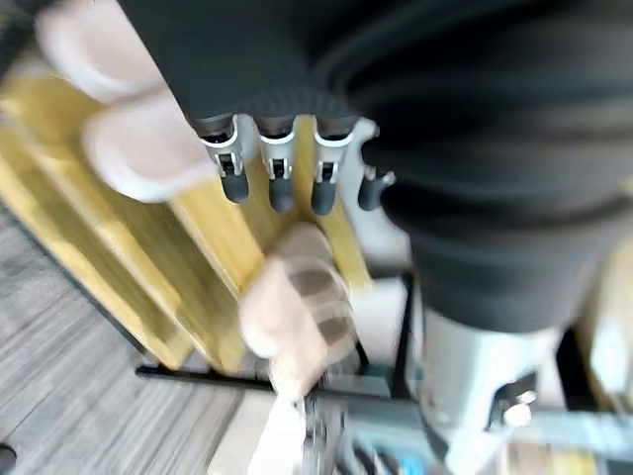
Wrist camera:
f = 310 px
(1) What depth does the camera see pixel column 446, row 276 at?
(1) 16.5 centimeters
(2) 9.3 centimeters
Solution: 2
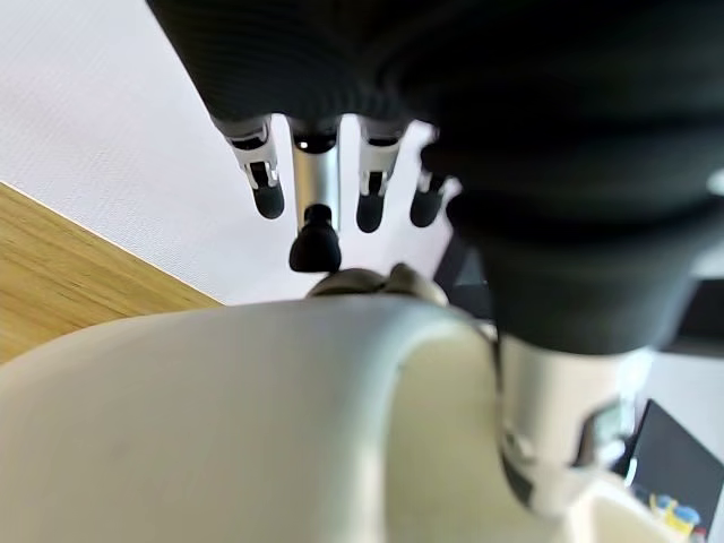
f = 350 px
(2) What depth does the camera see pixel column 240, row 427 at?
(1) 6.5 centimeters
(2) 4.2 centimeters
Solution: 1
